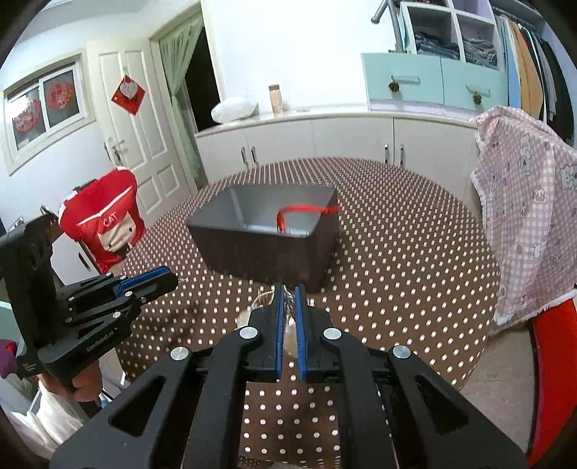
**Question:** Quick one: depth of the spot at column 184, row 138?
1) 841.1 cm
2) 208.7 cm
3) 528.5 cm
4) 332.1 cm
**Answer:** 2

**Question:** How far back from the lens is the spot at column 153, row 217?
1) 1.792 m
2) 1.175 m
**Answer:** 1

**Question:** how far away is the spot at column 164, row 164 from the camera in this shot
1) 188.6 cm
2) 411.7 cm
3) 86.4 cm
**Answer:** 1

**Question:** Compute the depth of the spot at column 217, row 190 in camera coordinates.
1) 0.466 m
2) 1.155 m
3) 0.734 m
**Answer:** 1

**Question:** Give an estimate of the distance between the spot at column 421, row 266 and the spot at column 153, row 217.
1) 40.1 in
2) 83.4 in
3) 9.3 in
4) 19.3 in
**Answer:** 2

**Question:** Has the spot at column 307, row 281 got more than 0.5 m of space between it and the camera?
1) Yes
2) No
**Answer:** 2

